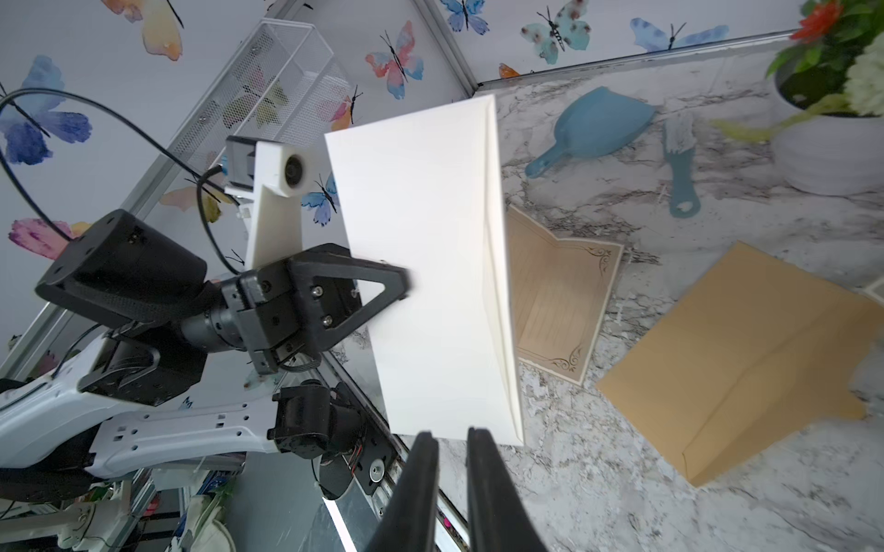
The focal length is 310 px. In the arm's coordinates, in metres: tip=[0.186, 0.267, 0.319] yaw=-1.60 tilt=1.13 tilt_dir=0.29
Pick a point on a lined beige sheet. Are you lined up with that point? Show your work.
Lined beige sheet: at (563, 273)
Where the gripper would land if it went straight down: (615, 478)
Error right in the picture: about -0.005 m
Error up in the picture: about 0.235 m
Picture right, in the arm's axes = (cos(yaw), sin(yaw)) = (cos(-1.60), sin(-1.60)) = (-0.029, -1.000)
Picture up, in the arm's axes = (-sin(yaw), cos(yaw)) = (1.000, -0.029)
Move = error right * picture right + error up * picture up = -0.005 * (-0.029, -1.000) + 0.235 * (1.000, -0.029) = (0.235, -0.002) m
Goal = tip + move = (0.186, 0.267) + (0.235, -0.002) = (0.421, 0.265) m
Length of the move = sqrt(0.235^2 + (-0.002)^2) = 0.235 m
Lined up (within 0.02 m)? 0.235 >= 0.02, so no
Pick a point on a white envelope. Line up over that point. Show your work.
White envelope: at (415, 167)
Where the gripper would land if it went straight down: (615, 478)
Error right in the picture: about -0.018 m
Error up in the picture: about 0.130 m
Picture right, in the arm's axes = (cos(yaw), sin(yaw)) = (cos(-1.60), sin(-1.60)) = (-0.029, -1.000)
Picture up, in the arm's axes = (-sin(yaw), cos(yaw)) = (1.000, -0.029)
Move = error right * picture right + error up * picture up = -0.018 * (-0.029, -1.000) + 0.130 * (1.000, -0.029) = (0.131, 0.014) m
Goal = tip + move = (0.186, 0.267) + (0.131, 0.014) = (0.317, 0.281) m
Length of the move = sqrt(0.131^2 + 0.014^2) = 0.132 m
Lined up already (within 0.02 m)? 0.132 >= 0.02, so no
